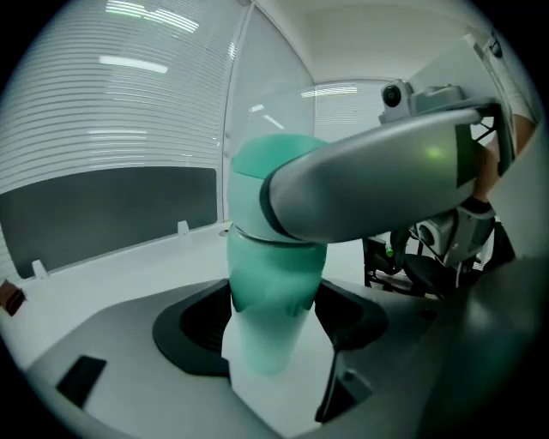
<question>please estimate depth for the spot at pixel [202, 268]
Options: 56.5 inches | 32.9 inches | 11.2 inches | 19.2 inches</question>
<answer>11.2 inches</answer>
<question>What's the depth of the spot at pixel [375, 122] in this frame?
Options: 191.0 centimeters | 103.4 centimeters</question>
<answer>103.4 centimeters</answer>
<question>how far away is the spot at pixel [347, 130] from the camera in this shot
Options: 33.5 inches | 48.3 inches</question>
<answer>48.3 inches</answer>
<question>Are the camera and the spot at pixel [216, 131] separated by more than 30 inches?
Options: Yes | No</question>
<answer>No</answer>
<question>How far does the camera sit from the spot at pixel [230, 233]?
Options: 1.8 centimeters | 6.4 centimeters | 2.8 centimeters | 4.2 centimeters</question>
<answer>6.4 centimeters</answer>
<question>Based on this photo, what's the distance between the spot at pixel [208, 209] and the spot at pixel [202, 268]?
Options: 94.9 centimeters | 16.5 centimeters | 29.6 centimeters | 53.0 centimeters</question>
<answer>29.6 centimeters</answer>
